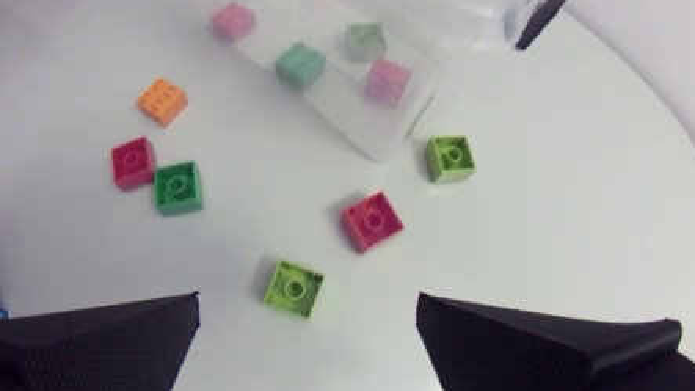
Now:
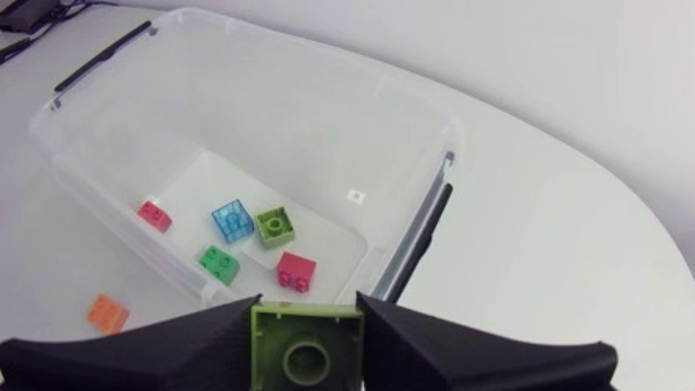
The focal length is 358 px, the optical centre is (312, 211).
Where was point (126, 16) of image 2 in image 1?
out of view
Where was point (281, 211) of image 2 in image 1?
[376, 26]
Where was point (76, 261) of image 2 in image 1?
[137, 55]
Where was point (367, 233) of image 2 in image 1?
[459, 71]
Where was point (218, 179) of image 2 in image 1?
[309, 1]
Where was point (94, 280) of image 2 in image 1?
[155, 71]
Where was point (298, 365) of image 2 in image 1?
moved
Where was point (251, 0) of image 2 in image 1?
out of view
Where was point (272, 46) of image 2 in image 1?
out of view
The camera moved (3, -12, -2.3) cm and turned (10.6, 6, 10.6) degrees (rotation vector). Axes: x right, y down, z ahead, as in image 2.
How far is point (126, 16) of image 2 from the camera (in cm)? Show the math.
In image 1: out of view, so can't triangulate
Depth ≈ 60.6 cm
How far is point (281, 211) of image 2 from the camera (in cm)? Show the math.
In image 1: (376, 26)
Lens distortion: too large to triangulate
Depth ≈ 35.7 cm
